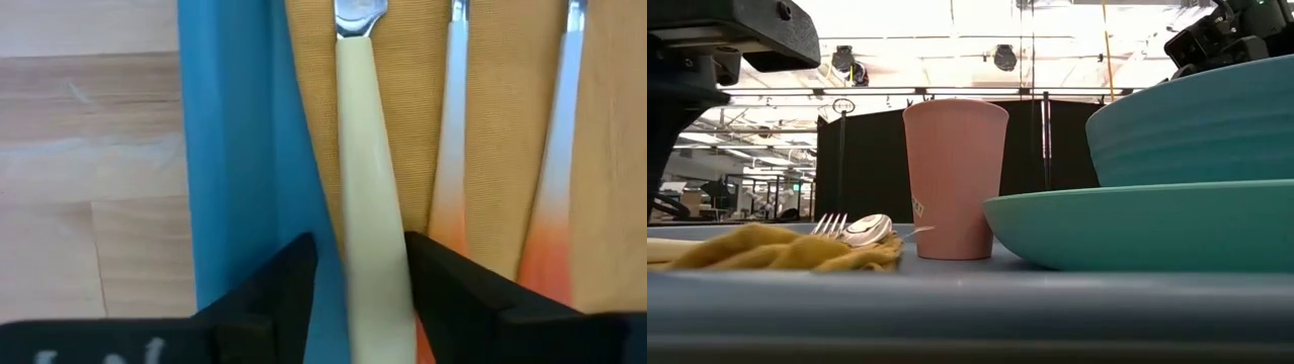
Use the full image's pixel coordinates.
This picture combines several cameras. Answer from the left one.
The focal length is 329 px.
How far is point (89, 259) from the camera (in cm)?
10.7
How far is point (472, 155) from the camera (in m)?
0.094
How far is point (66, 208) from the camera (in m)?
0.105
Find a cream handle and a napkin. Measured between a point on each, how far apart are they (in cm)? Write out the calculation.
Cream handle: at (376, 293), depth ≈ 8.9 cm
Napkin: at (494, 120), depth ≈ 9.3 cm
Offset across the image ≈ 5.9 cm
Depth offset = 9.3 − 8.9 = 0.4 cm
Straight-line distance = √(offset across the image² + depth offset²) = √(5.9² + 0.4²) = 5.9 cm
